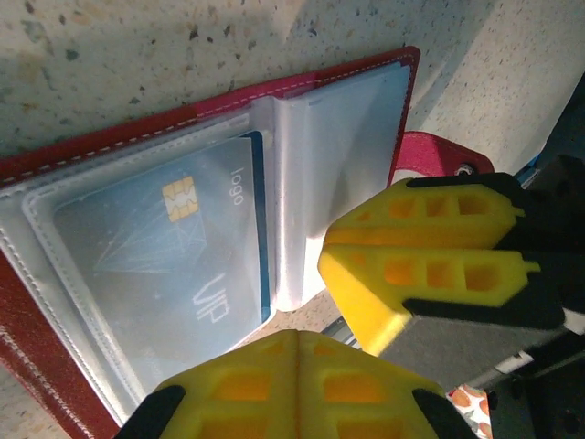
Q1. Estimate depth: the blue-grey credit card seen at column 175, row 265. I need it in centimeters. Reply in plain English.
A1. Seen from the camera, the blue-grey credit card seen at column 175, row 265 lies at a depth of 9.8 cm.

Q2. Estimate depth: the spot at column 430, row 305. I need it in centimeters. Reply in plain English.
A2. Seen from the camera, the spot at column 430, row 305 lies at a depth of 9.9 cm.

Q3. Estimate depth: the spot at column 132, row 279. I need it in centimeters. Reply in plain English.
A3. Seen from the camera, the spot at column 132, row 279 lies at a depth of 9.0 cm.

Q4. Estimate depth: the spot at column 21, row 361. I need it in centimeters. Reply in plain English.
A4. Seen from the camera, the spot at column 21, row 361 lies at a depth of 8.1 cm.

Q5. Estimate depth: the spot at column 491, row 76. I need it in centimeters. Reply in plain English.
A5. Seen from the camera, the spot at column 491, row 76 lies at a depth of 22.6 cm.

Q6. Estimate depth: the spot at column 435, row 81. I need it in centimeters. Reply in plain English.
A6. Seen from the camera, the spot at column 435, row 81 lies at a depth of 17.5 cm.

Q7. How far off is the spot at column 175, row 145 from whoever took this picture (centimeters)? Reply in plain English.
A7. The camera is separated from the spot at column 175, row 145 by 8.3 cm.

